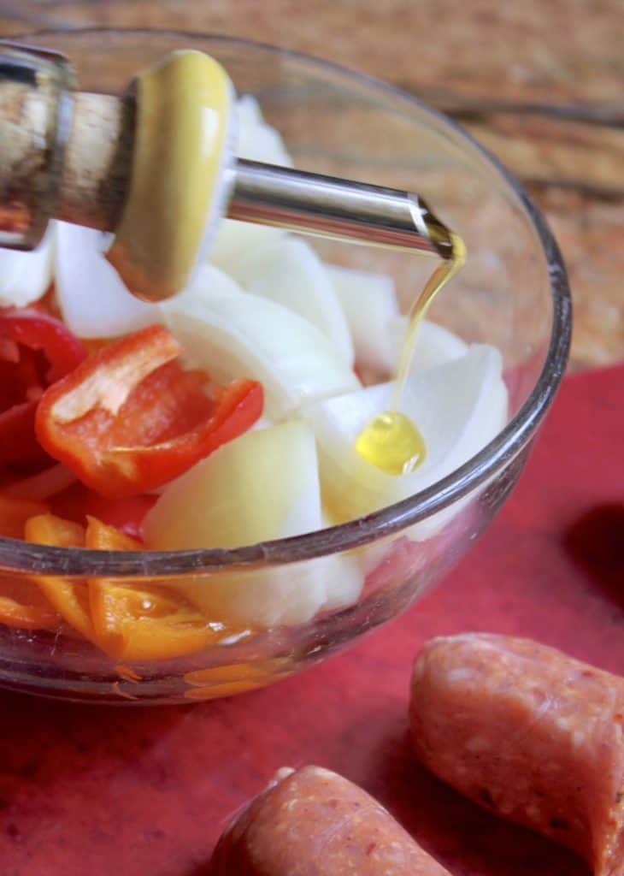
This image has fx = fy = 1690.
(1) What is the real-world size of the stream of olive oil at its longest?
Solution: 1.8 inches.
(2) Estimate depth: the stream of olive oil.
Solution: 12.4 inches.
(3) Can I get the width of the sliced onion layer near 254,515?
Solution: 1.3 inches.
(4) What does the red bell pepper slice near 140,414 measure across?
Solution: 1.1 inches.
(5) If you measured the red bell pepper slice near 140,414 with a tape, what would you get along its longest side?
Solution: 1.6 inches.
